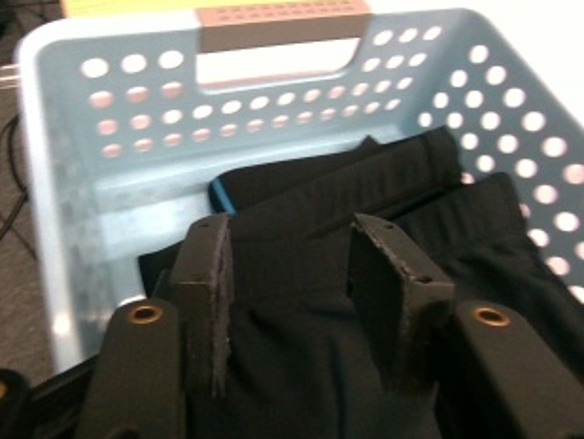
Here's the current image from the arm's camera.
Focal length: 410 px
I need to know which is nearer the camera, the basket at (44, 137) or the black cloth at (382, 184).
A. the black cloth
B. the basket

B.

